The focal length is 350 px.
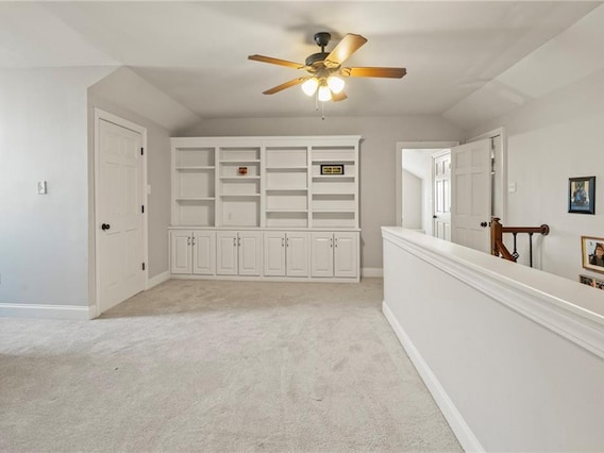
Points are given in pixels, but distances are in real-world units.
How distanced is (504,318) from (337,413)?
3.42 feet

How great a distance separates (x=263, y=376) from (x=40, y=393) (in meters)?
1.31

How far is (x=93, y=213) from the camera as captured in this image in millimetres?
3488

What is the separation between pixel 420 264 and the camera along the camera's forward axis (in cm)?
233

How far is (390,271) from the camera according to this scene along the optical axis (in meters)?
3.25

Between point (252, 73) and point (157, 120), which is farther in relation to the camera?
point (157, 120)

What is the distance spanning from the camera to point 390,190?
5482 millimetres

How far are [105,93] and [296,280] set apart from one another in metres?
3.26

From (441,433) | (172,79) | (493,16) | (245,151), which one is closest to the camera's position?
(441,433)

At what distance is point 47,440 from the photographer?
1668 mm

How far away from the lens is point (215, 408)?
1.93m

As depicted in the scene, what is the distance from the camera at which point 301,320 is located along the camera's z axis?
3.37 metres

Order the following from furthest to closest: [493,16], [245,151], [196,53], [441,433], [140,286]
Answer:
1. [245,151]
2. [140,286]
3. [196,53]
4. [493,16]
5. [441,433]

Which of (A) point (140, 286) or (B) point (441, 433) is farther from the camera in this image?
(A) point (140, 286)

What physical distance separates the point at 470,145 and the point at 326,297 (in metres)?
2.93

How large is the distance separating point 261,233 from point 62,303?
8.36ft

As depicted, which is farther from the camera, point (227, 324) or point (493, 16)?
point (227, 324)

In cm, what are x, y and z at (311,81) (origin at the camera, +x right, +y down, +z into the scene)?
(7, -119, 291)

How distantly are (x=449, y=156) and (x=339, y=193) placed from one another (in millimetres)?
2294

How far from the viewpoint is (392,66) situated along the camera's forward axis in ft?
11.4

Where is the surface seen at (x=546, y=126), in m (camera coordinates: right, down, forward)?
(2.47, -1.02, 3.63)

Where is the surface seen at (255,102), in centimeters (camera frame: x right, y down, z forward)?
(-62, -165, 471)

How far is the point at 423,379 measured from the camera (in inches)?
86.7
